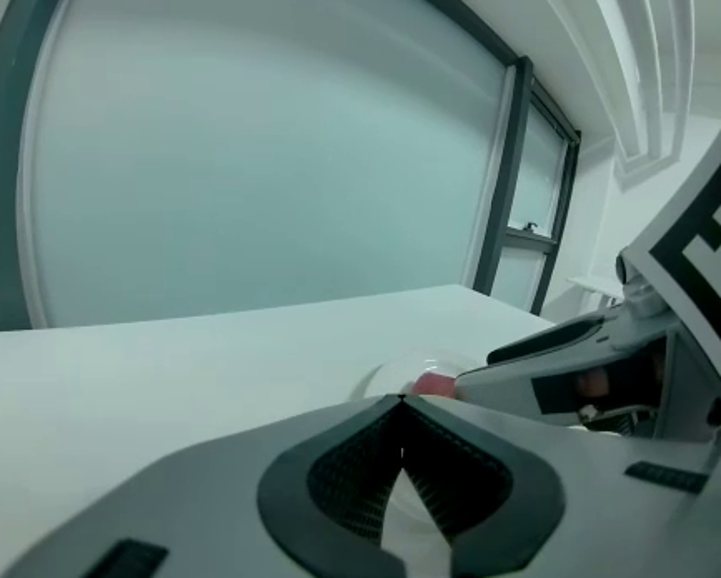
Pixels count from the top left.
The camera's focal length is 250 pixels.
the spot at (267, 345) camera range (m):
0.256
the spot at (398, 104) distance from lens (m):
0.695
estimated depth of the spot at (498, 175) (m):
0.971
the spot at (268, 388) observed depth (m):
0.201
nearer of the spot at (490, 270) and the spot at (182, 200):
spot at (182, 200)
the spot at (307, 120) depth value (m):
0.607
